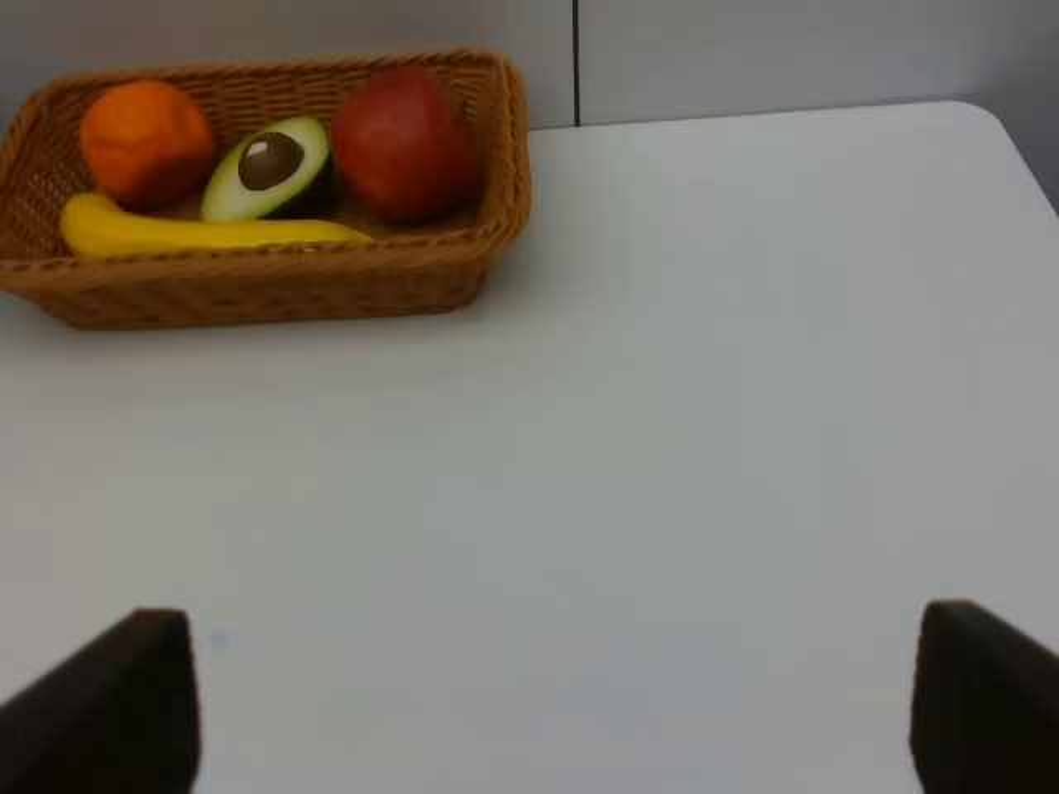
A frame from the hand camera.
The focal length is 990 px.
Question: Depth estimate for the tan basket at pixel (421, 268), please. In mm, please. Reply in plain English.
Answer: Seen from the camera, the tan basket at pixel (421, 268) lies at a depth of 487mm.

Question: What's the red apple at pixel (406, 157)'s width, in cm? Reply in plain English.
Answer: The width across the red apple at pixel (406, 157) works out to 6.8cm.

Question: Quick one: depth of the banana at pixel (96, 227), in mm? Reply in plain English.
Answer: The estimated depth of the banana at pixel (96, 227) from the camera is 543mm.

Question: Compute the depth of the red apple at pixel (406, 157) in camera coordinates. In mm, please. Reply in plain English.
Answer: Seen from the camera, the red apple at pixel (406, 157) lies at a depth of 534mm.

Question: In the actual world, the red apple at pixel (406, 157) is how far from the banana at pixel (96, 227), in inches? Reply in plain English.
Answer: From the red apple at pixel (406, 157) to the banana at pixel (96, 227) it is 6.8in.

